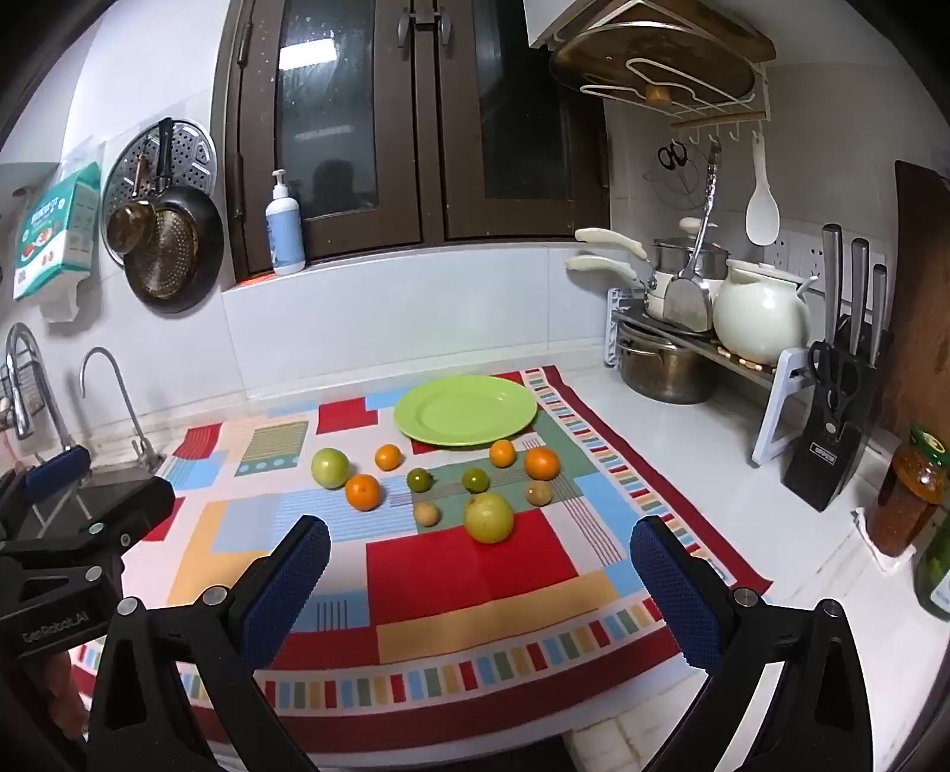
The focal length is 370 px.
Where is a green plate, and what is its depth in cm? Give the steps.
Location: (460, 411)
Edges: (394, 414), (537, 408)
Apparent size = sqrt((537 - 394)^2 + (414 - 408)^2) = 143 px
True size: about 21.9 cm
Depth = focal length * true size / apparent size = 370 * 21.9 / 143 = 56.7 cm
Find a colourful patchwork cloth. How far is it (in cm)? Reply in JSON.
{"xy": [427, 636], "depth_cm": 25.0}
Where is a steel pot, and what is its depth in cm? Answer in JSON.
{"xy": [658, 368], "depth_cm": 56.3}
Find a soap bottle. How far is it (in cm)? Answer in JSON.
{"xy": [285, 234], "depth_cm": 49.2}
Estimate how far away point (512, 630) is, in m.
0.254
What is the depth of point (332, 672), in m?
0.214
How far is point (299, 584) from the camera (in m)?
0.083
